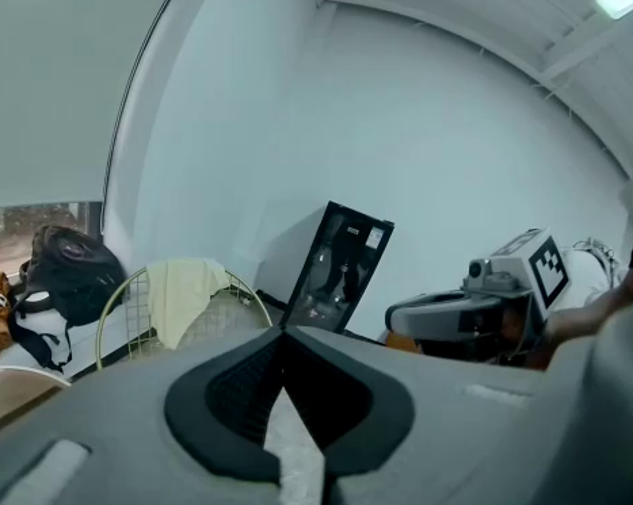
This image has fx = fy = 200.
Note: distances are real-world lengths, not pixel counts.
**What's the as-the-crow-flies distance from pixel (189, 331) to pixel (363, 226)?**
I get 127.7 cm.

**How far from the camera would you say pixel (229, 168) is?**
Estimated at 107.9 cm.

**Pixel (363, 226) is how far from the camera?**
Pixel (363, 226) sits about 113.7 cm away.

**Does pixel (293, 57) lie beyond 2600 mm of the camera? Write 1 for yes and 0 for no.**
0

